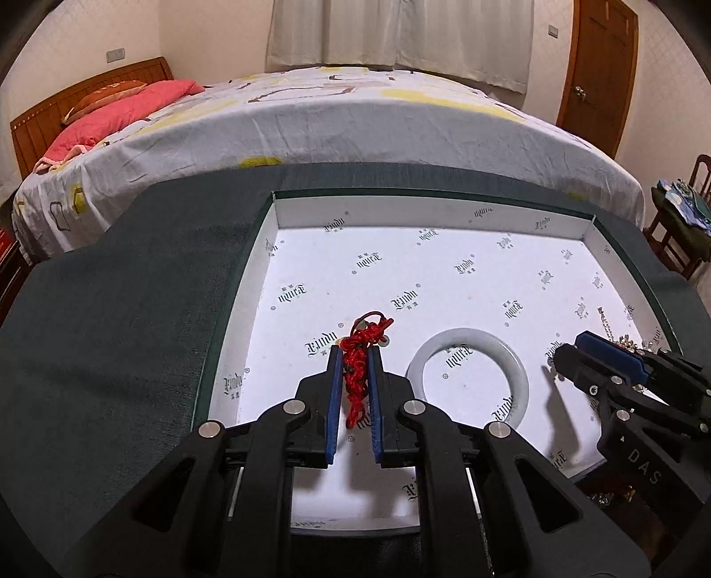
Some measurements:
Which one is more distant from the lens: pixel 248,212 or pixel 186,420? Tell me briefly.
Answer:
Between pixel 248,212 and pixel 186,420, the greater distance from the camera belongs to pixel 248,212.
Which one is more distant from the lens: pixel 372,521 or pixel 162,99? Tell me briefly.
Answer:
Between pixel 372,521 and pixel 162,99, the greater distance from the camera belongs to pixel 162,99.
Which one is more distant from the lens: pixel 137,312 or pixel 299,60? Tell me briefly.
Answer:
Between pixel 137,312 and pixel 299,60, the greater distance from the camera belongs to pixel 299,60.
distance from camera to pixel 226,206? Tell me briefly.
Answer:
The distance from the camera to pixel 226,206 is 26.2cm.
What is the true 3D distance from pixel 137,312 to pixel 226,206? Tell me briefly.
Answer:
Straight-line distance, pixel 137,312 to pixel 226,206: 15.1cm.
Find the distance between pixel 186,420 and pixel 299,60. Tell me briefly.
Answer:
As the crow flies, pixel 186,420 to pixel 299,60 is 183.7cm.
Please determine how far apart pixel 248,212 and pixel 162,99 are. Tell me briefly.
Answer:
A string stretched from pixel 248,212 to pixel 162,99 would measure 121.2cm.
